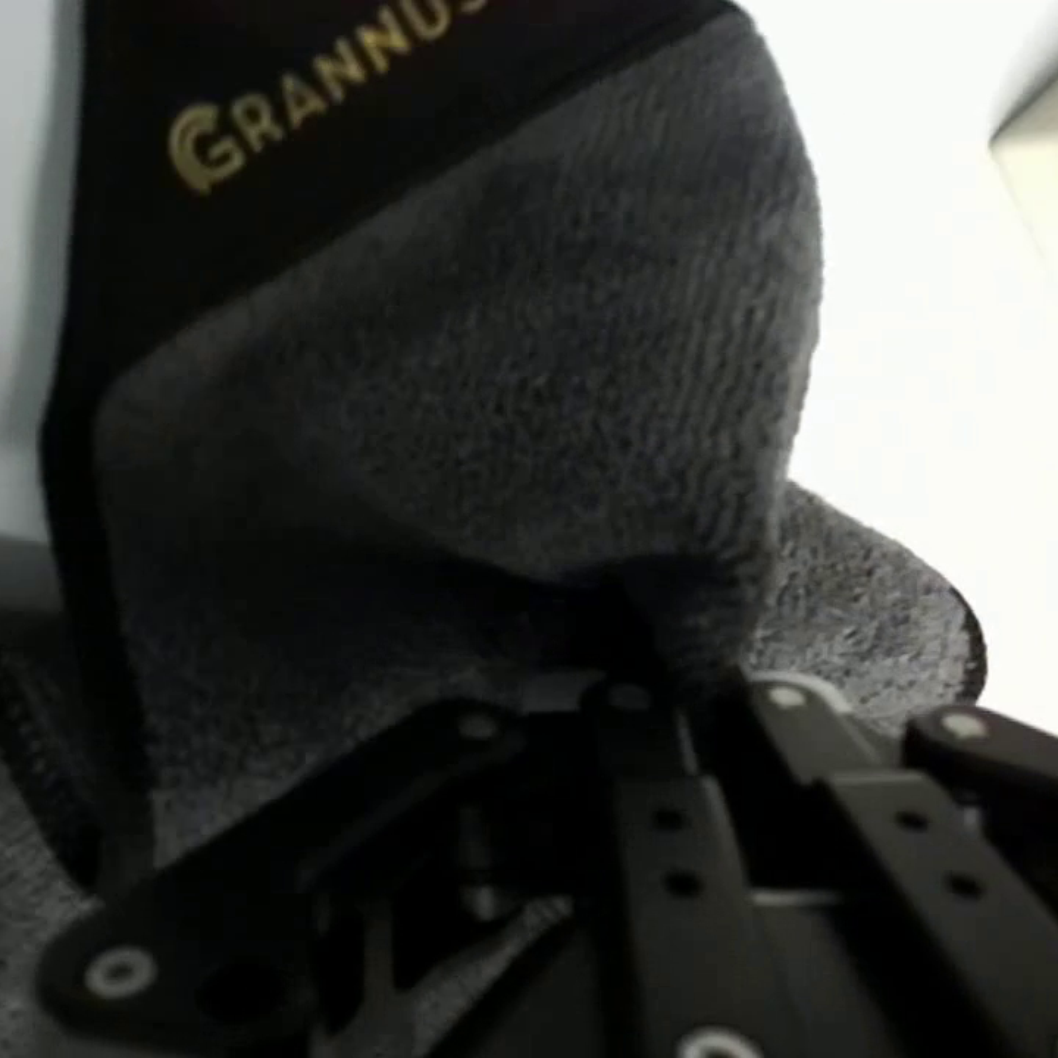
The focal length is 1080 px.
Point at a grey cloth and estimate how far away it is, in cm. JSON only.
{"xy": [470, 423], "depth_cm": 14.4}
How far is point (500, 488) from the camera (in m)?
0.143
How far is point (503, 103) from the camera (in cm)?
14.6
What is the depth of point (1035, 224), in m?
0.207
